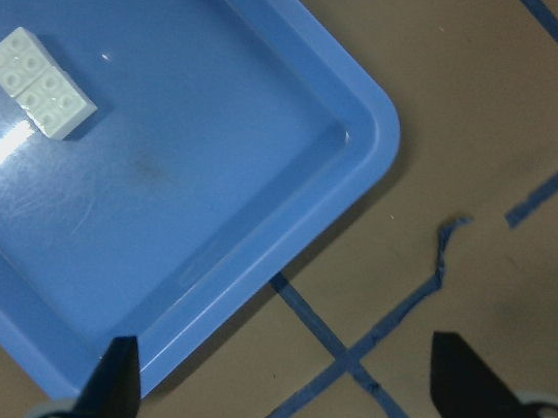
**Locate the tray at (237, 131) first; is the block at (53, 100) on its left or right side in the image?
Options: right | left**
left

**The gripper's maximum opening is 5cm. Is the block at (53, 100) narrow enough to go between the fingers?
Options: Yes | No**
Yes

